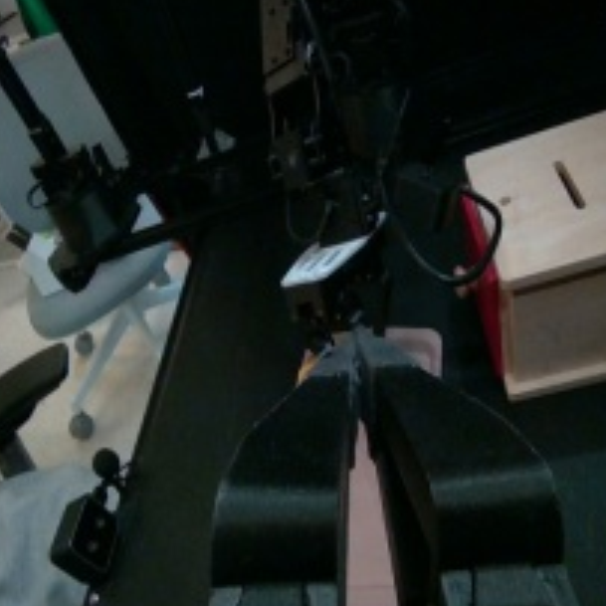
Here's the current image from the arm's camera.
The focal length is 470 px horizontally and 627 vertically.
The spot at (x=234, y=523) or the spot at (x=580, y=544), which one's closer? the spot at (x=234, y=523)
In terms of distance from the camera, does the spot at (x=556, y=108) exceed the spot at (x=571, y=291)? yes
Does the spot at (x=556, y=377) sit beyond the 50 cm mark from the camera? no
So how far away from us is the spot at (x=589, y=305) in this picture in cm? roughly 37.7 cm
